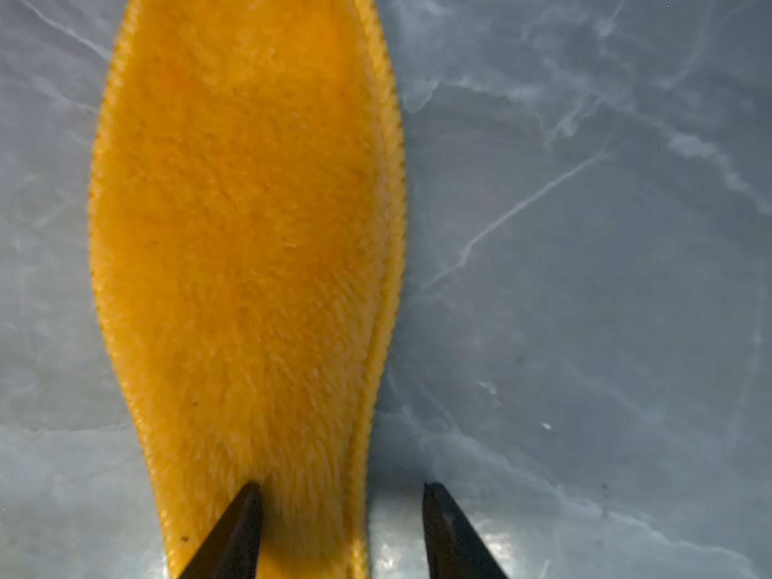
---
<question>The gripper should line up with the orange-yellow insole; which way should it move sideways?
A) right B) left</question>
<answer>B)</answer>
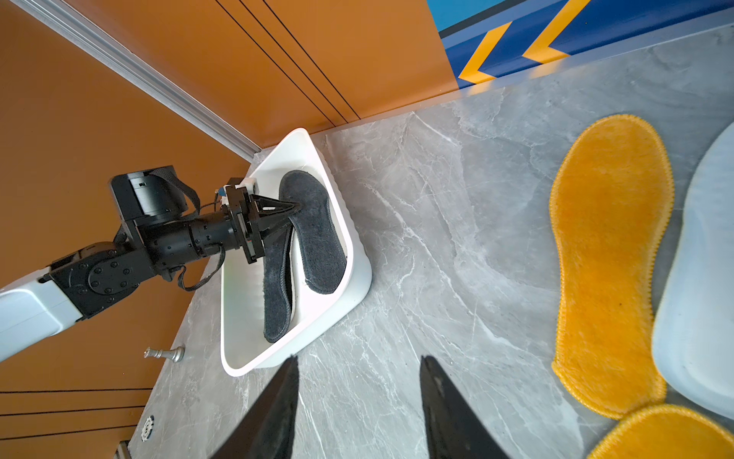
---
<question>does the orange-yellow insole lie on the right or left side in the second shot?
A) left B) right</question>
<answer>B)</answer>
